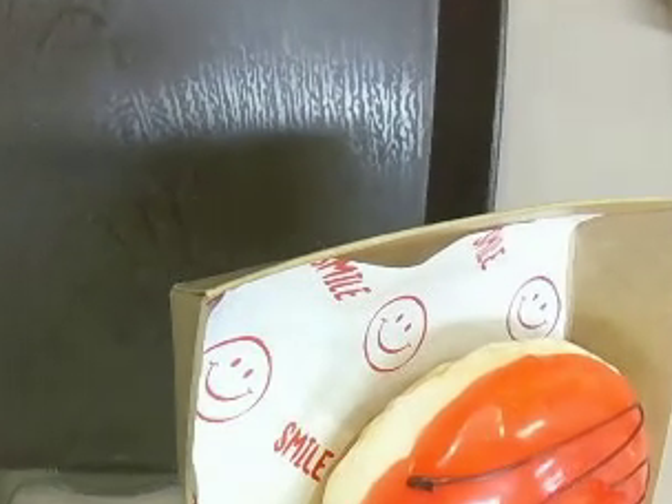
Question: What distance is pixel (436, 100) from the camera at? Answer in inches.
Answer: 12.2 in.

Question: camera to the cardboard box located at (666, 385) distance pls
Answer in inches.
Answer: 7.7 in.

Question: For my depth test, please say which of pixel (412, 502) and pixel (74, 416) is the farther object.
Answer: Pixel (74, 416).

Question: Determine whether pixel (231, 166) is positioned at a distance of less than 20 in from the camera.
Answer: Yes.

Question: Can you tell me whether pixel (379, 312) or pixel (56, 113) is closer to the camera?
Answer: Pixel (379, 312).

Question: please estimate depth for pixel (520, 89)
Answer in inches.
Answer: 12.7 in.

